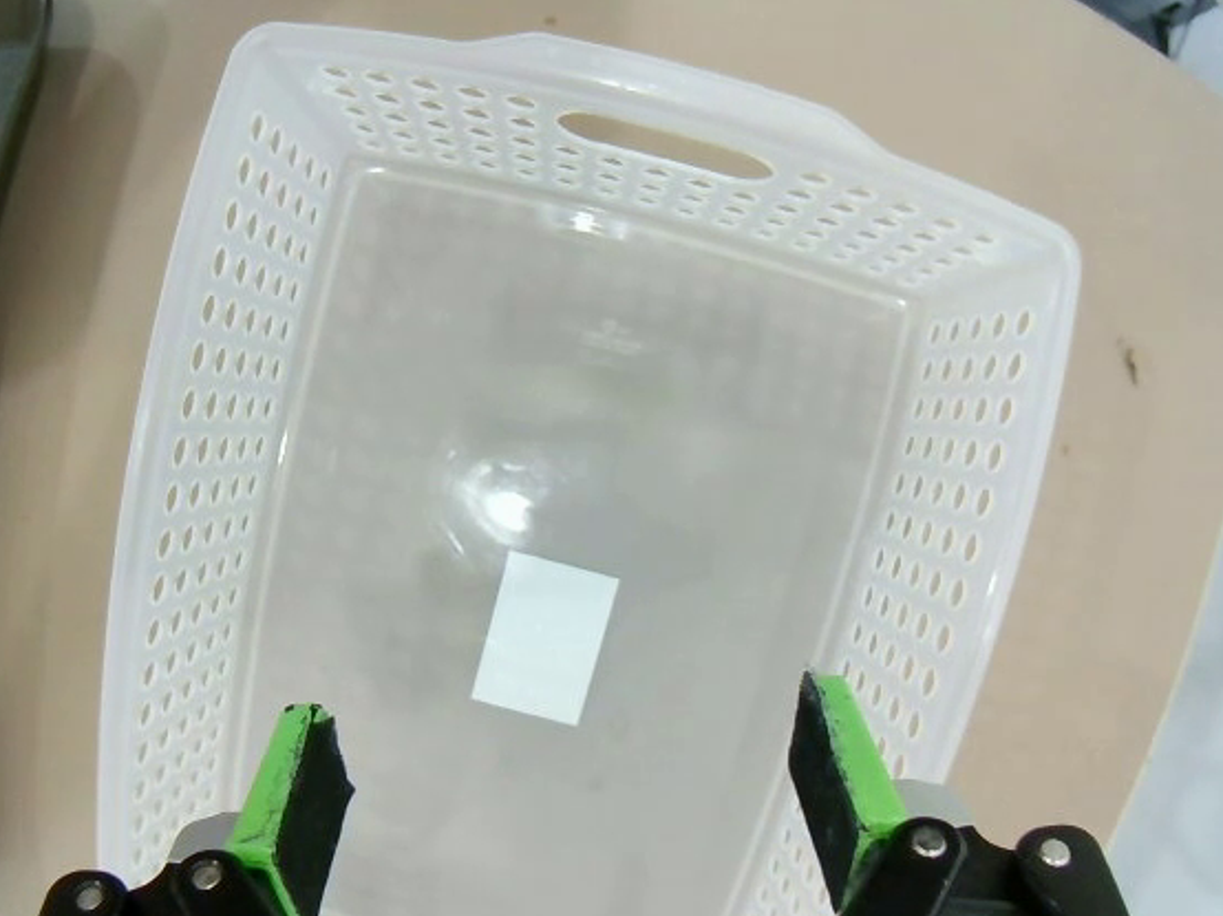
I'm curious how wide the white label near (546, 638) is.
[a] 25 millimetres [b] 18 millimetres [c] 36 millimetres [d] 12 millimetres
[c] 36 millimetres
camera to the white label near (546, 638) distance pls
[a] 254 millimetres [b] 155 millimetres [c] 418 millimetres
[a] 254 millimetres
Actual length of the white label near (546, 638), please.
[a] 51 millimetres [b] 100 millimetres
[a] 51 millimetres
